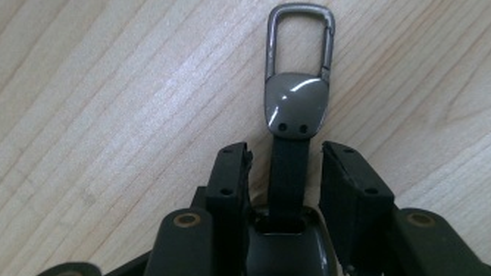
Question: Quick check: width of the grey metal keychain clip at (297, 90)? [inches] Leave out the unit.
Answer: 0.8

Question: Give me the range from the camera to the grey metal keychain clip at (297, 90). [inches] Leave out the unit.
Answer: 3.4

